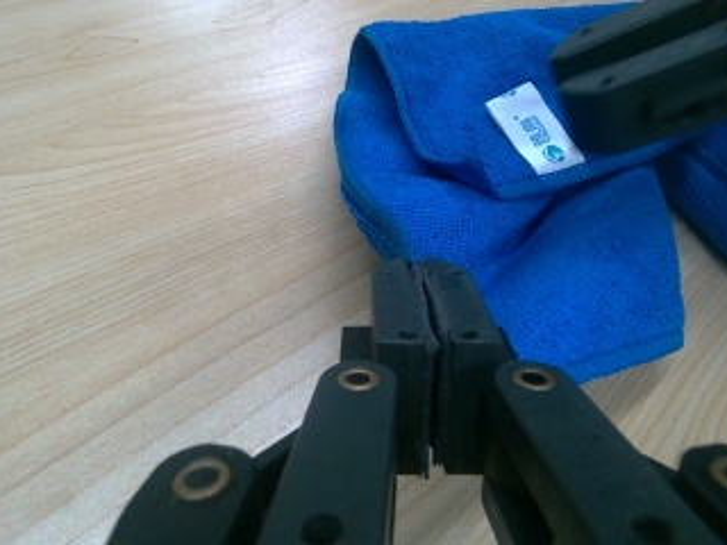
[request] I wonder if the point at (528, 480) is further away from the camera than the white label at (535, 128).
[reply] No
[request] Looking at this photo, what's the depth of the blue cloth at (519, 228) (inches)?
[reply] 6.8 in
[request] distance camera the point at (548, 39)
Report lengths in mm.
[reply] 189 mm
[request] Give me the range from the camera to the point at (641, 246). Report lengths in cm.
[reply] 16.8 cm
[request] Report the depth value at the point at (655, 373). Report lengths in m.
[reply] 0.160 m
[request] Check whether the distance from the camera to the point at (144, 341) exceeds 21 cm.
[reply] No
